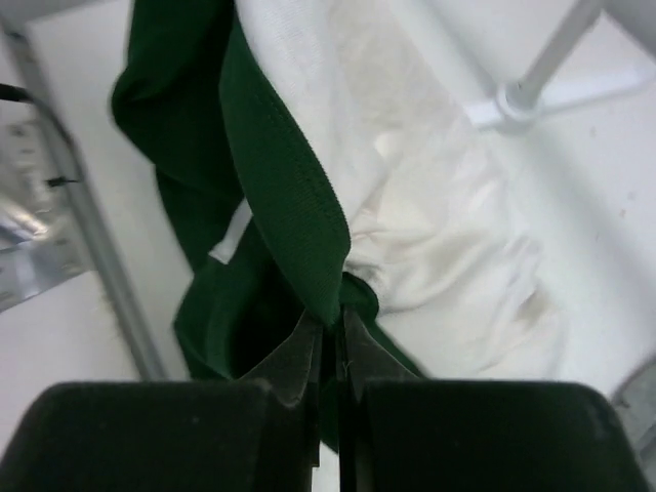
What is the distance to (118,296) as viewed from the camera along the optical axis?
1.233ft

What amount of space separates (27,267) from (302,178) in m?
0.380

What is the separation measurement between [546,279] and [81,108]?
544 mm

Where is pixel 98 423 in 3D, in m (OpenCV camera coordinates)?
(-0.019, 0.014, 0.032)

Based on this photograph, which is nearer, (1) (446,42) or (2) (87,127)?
(2) (87,127)

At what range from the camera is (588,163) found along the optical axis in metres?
0.462

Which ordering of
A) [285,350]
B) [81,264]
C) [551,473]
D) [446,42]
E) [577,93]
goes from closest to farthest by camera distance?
1. [551,473]
2. [285,350]
3. [81,264]
4. [577,93]
5. [446,42]

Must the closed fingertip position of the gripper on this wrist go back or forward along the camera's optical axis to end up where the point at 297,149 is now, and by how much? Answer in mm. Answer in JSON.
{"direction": "back", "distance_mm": 31}

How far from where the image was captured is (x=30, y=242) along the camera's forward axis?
382mm

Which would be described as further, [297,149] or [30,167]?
[30,167]

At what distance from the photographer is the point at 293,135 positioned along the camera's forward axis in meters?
0.117

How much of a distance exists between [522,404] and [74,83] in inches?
22.94

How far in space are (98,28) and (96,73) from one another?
77 millimetres

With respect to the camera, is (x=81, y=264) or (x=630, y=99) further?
(x=630, y=99)

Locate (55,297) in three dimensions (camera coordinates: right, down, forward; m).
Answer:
(-0.256, 0.045, 0.369)

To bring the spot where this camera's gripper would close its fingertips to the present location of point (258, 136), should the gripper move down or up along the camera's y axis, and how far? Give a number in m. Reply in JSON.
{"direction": "up", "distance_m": 0.057}

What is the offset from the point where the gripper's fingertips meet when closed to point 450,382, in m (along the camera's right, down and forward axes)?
(0.012, -0.012, -0.114)

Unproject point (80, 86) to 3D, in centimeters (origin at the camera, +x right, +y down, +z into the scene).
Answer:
(-29.8, -19.1, 47.0)

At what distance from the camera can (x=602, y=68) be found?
0.516 meters

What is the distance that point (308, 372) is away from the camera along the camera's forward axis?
83mm

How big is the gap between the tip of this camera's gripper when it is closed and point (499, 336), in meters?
0.252

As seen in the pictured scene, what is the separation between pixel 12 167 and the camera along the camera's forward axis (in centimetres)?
38.0

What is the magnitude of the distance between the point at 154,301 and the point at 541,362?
360mm

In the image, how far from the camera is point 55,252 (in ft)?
1.248

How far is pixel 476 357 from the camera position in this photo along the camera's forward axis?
1.107 ft

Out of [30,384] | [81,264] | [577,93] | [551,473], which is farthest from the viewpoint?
[577,93]

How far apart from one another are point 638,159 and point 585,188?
0.084 metres
